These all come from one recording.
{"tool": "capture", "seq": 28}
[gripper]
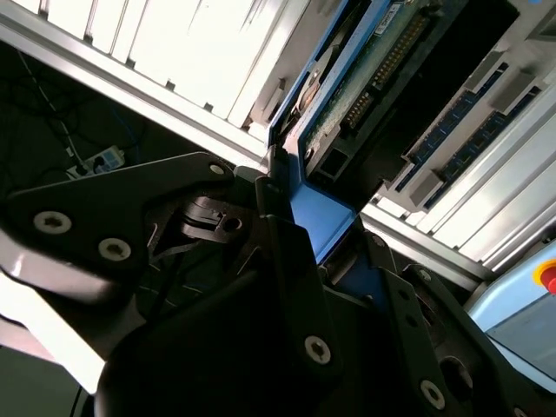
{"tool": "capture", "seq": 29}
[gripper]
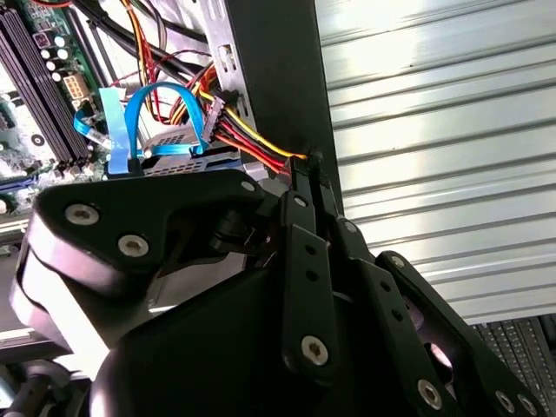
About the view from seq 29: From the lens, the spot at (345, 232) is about 4.8 in away.
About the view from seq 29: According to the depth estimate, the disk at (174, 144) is 11.0 in from the camera.
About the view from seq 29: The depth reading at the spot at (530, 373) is 24.9 in.
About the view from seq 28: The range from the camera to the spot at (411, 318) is 3.5 in.
